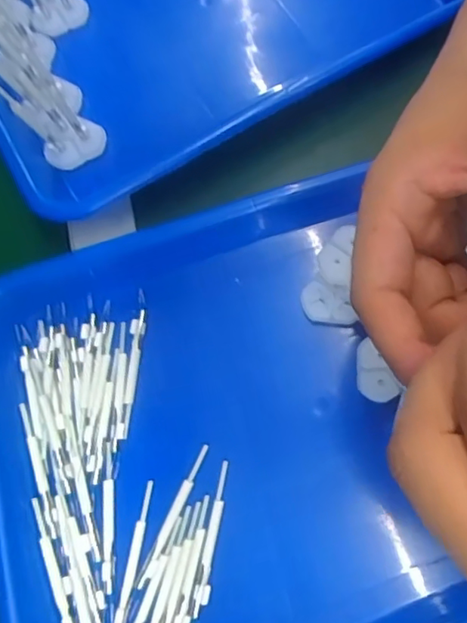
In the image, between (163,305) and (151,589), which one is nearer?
(151,589)

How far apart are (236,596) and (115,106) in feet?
0.993

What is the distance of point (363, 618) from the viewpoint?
0.275 metres

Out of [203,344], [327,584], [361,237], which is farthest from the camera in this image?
[203,344]

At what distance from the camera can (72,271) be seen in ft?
1.095

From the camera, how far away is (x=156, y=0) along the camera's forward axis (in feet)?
1.319

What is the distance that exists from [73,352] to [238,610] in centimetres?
16.1

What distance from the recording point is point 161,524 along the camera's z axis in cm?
30.2

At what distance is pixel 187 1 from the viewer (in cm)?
39.6

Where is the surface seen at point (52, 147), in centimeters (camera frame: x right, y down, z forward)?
(-10.6, -10.2, 35.5)

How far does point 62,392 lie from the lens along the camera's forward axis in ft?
1.073

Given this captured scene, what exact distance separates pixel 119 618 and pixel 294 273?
0.195 metres

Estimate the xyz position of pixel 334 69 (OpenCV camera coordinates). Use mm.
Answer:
(65, -156, 331)

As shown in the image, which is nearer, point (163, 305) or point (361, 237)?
point (361, 237)

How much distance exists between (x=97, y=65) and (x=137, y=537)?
0.300m

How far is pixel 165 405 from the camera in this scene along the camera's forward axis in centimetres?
31.8

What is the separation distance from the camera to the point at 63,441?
1.044 feet

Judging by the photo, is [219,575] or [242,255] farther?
[242,255]

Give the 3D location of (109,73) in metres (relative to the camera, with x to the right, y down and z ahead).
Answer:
(-0.081, -0.165, 0.384)

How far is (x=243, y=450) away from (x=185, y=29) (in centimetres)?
29.1

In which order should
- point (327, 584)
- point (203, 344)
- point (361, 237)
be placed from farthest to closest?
point (203, 344), point (327, 584), point (361, 237)

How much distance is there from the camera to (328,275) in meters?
0.310
